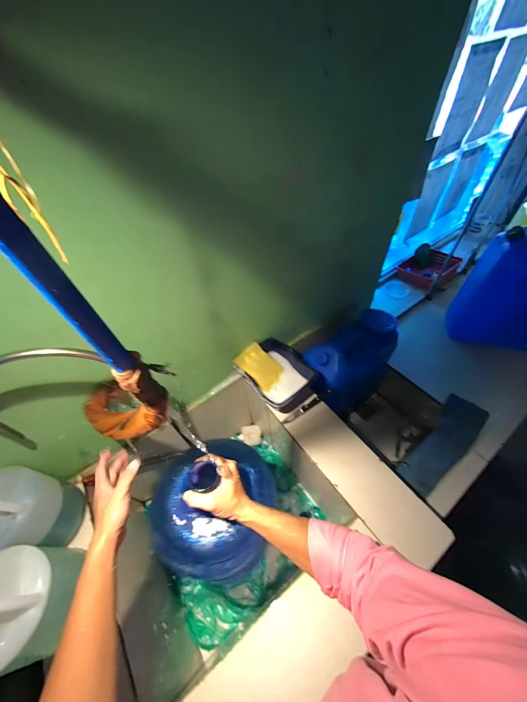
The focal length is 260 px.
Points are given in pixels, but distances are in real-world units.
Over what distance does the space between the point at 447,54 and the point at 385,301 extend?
85.5 centimetres

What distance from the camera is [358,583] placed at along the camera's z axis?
13.28 inches

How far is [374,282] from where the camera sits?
3.187 ft

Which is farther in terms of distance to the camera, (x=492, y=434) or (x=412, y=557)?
(x=492, y=434)

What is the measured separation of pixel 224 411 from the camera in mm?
1046

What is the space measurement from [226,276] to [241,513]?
1.566 feet

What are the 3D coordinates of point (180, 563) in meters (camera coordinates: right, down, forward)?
(-0.148, 0.382, 0.463)

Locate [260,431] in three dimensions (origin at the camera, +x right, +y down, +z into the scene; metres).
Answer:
(-0.012, 0.320, 1.021)

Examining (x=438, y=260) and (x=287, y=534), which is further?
(x=438, y=260)

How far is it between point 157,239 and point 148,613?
1004 millimetres

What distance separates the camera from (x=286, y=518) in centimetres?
42.0

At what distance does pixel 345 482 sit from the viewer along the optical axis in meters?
0.61

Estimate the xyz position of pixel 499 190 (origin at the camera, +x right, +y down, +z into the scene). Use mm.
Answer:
(1290, -879, 1411)

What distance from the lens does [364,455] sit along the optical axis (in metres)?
0.64

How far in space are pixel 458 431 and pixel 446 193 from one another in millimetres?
1108

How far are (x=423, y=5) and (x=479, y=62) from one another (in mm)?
502

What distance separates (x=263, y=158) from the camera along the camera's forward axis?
579 mm

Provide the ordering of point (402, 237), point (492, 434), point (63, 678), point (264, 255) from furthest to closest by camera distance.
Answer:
point (402, 237) → point (492, 434) → point (264, 255) → point (63, 678)

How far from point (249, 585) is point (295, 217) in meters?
1.06

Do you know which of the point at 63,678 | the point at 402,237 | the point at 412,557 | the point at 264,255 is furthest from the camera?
the point at 402,237

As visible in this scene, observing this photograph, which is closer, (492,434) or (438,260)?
(492,434)

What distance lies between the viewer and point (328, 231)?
2.477 ft

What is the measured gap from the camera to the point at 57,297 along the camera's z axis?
0.17m
